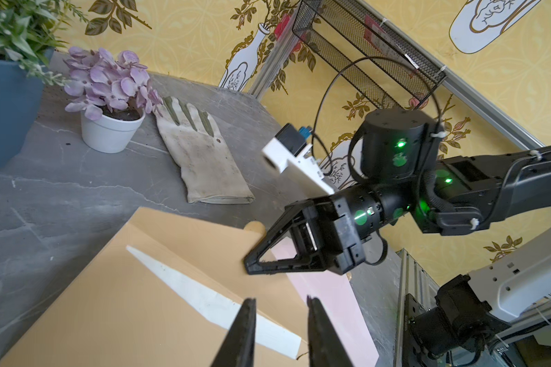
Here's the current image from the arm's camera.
in-hand camera vertical offset from the gripper's centerline to the brown envelope: 9.2cm down.
gripper-closest of the white inner strip and the soiled cream glove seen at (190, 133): The white inner strip.
the brown envelope left/right of gripper: Left.
